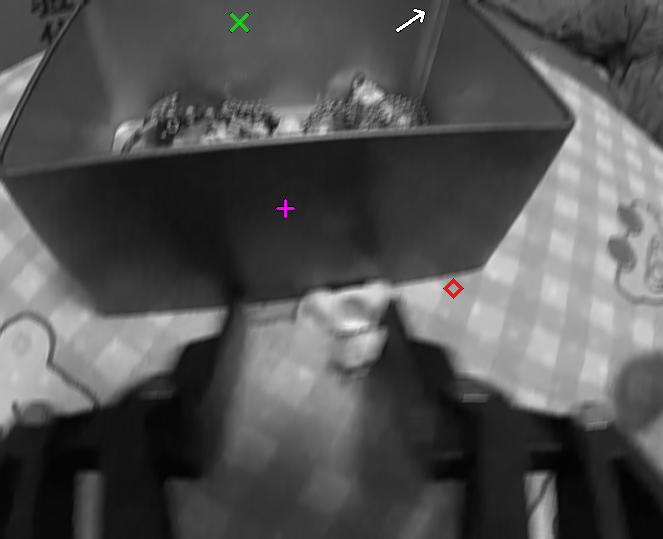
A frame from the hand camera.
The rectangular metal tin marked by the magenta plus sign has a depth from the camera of 4 inches.
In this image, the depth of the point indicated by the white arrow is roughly 6 inches.
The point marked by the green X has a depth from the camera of 5 inches.
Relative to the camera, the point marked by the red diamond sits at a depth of 6 inches.
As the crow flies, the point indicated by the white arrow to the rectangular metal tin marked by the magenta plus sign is 4 inches.
